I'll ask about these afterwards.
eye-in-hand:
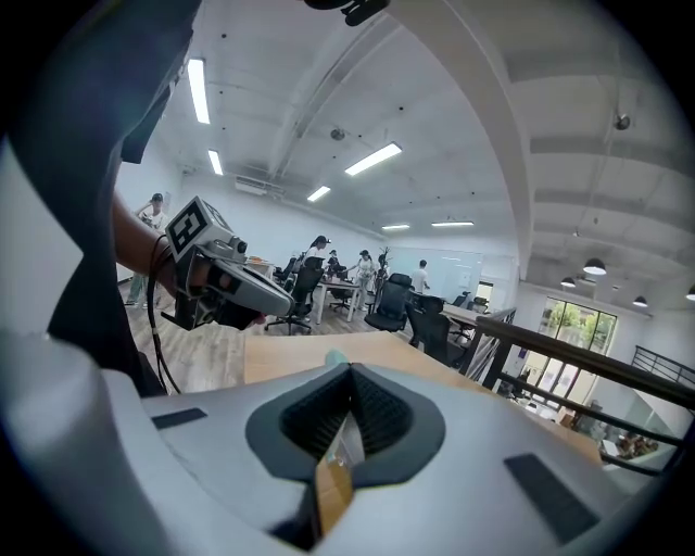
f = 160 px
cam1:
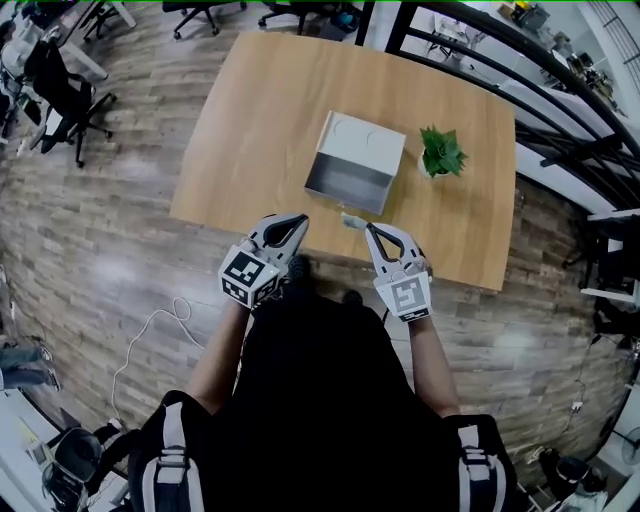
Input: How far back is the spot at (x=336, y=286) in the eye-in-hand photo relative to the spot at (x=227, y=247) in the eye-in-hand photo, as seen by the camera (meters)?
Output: 2.67
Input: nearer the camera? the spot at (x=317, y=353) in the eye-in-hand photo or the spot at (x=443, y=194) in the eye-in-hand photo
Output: spot at (x=317, y=353) in the eye-in-hand photo
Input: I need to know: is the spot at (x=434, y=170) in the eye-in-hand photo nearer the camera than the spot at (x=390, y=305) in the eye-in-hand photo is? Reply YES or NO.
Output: NO
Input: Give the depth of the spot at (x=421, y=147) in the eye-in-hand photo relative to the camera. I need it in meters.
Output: 2.57
